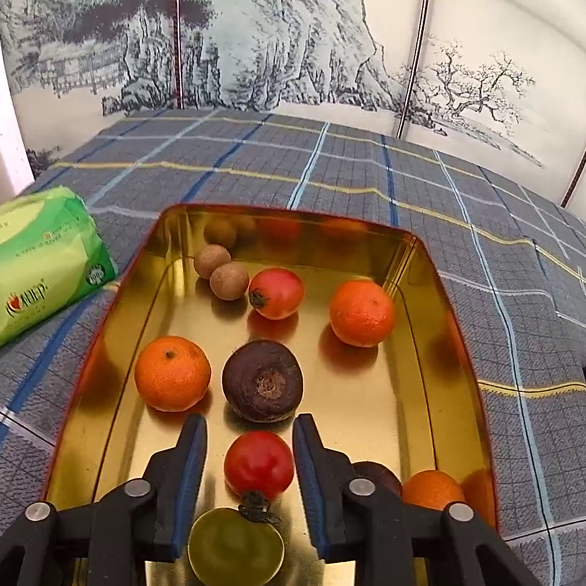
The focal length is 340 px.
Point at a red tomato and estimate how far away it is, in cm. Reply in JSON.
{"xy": [257, 458], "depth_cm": 13.3}
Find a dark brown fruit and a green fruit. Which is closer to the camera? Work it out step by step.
Dark brown fruit: at (263, 386), depth ≈ 15.7 cm
Green fruit: at (235, 555), depth ≈ 10.4 cm
Compare the depths: 10.4 < 15.7
Closer to the camera: green fruit
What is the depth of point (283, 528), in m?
0.139
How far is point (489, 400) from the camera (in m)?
0.182
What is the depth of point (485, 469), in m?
0.110
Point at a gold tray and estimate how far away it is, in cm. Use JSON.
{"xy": [400, 404], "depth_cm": 18.0}
